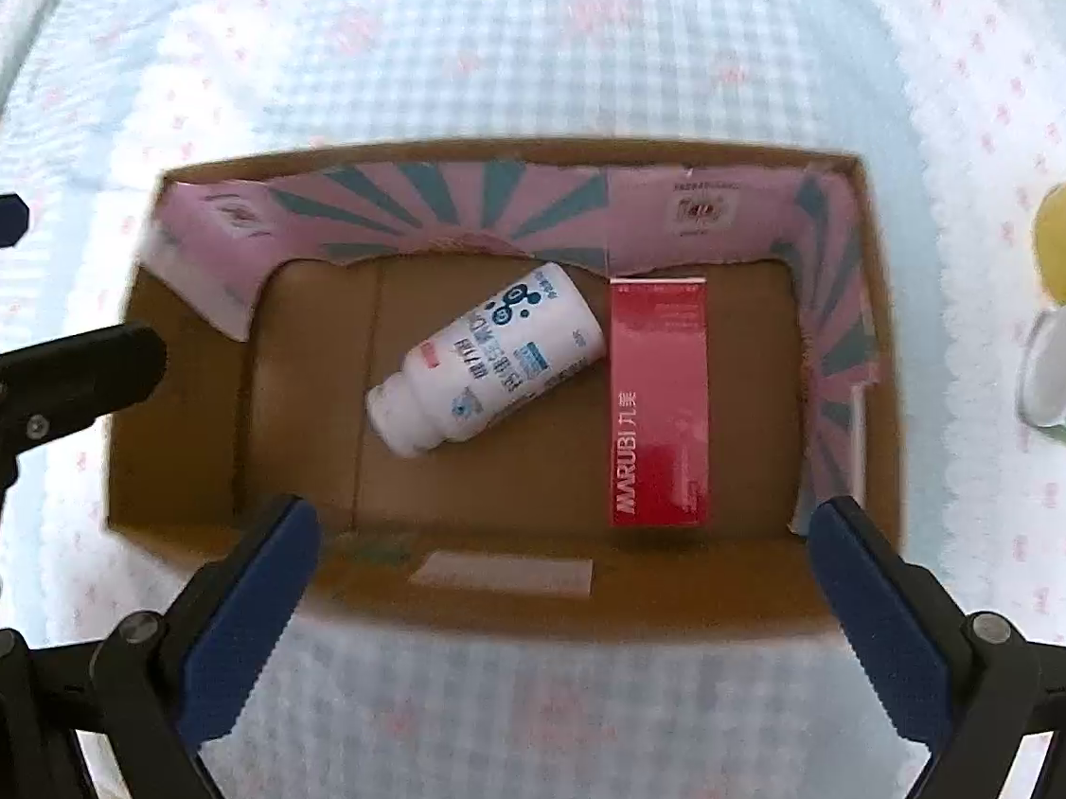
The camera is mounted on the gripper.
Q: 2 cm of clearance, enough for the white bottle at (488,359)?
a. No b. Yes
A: a
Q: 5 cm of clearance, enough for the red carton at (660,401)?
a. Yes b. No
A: a
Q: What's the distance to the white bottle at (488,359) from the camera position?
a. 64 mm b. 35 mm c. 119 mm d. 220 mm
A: d
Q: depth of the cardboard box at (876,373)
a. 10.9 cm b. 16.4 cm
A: b
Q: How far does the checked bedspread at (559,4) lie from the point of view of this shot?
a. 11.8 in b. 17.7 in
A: a
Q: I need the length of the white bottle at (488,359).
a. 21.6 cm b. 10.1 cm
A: b
